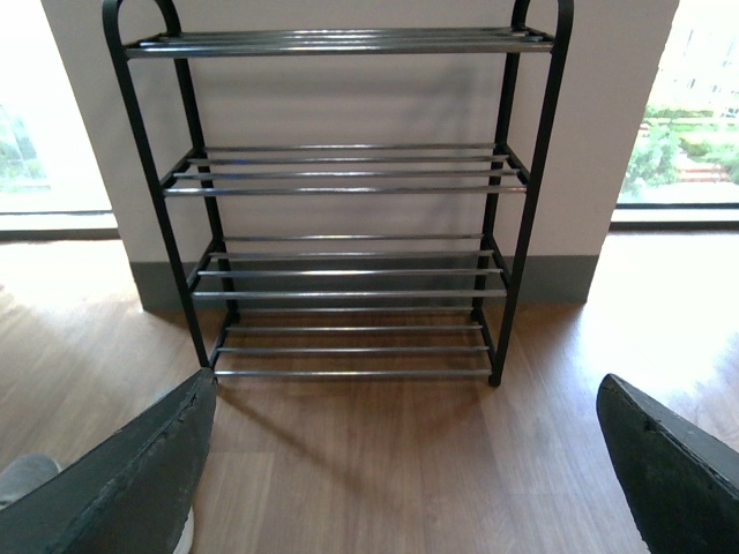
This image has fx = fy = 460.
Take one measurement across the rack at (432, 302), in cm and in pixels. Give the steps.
True size ≈ 47.0 cm
Edge pixels: (150, 192), (538, 192)
Size in pixels = 538 - 150 = 388 px
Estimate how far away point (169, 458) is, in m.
0.079
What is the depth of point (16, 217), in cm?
124.4
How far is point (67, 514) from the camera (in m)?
0.060
